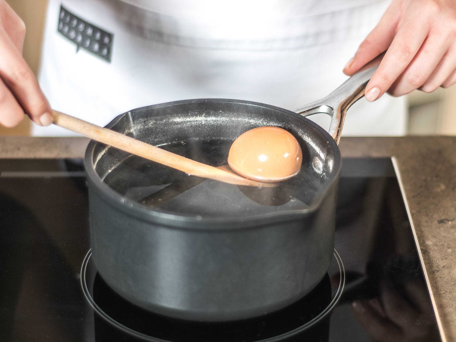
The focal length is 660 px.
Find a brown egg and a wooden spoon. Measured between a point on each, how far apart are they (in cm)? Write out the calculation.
Brown egg: pixel (266, 154), depth ~ 53.5 cm
Wooden spoon: pixel (151, 150), depth ~ 49.1 cm
Difference in the image plane ~ 8.8 cm
Depth difference = 53.5 - 49.1 = 4.4 cm
Total distance = sqrt(difference in the image plane**2 + depth difference**2) = sqrt(8.8**2 + 4.4**2) = 9.8 cm
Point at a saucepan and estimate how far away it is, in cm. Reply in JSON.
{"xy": [223, 240], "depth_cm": 40.9}
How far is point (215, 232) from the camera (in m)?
0.41
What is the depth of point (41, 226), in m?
0.55
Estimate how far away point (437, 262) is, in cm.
53.3
